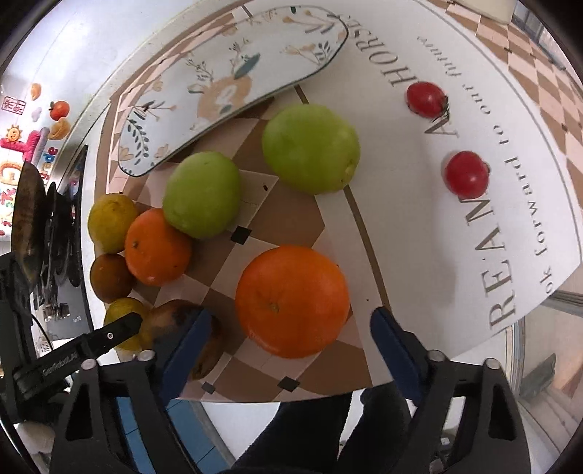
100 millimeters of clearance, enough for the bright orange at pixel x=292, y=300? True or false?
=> True.
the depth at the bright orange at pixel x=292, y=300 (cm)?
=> About 10.9 centimeters.
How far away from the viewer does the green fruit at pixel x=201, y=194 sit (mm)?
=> About 126 millimeters.
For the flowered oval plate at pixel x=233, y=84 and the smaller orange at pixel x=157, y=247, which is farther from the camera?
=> The flowered oval plate.
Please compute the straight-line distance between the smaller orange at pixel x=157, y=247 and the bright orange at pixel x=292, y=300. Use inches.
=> About 4.1 inches.
